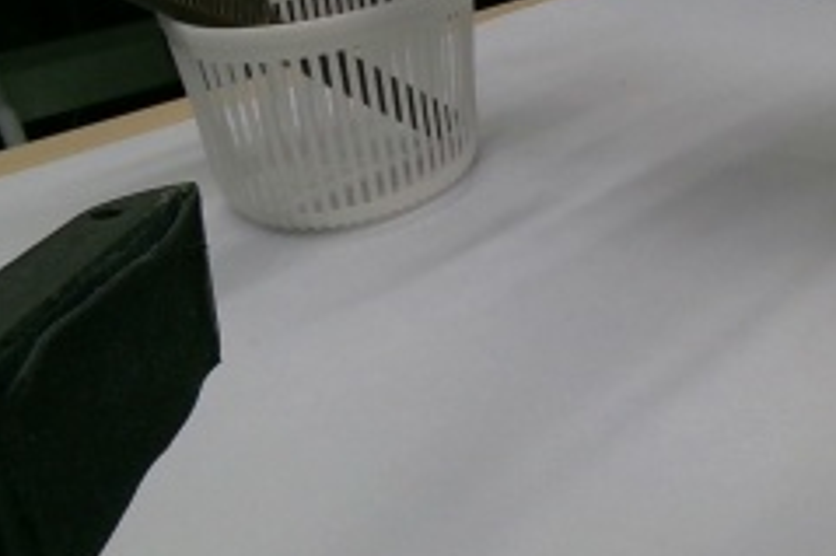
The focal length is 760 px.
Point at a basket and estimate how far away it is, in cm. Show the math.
Pixel: (330, 92)
Endpoints: (197, 122), (471, 65)
Size in pixels = sqrt((471 - 197)^2 + (122 - 65)^2) = 280 px
Actual size: about 11.9 cm
Distance = focal length * actual size / size in pixels = 760 * 11.9 / 280 = 32.3 cm
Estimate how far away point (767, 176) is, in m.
0.365
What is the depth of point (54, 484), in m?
0.062
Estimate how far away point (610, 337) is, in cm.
26.7
